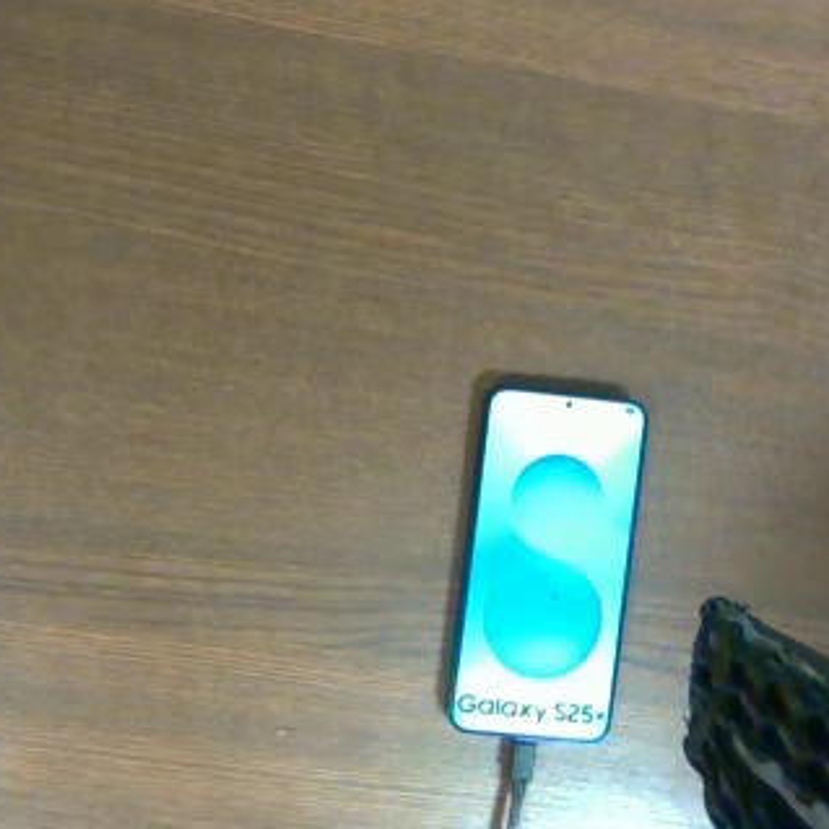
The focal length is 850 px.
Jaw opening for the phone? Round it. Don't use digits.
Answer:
Eight centimetres
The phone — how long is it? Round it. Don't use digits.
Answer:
Sixteen centimetres
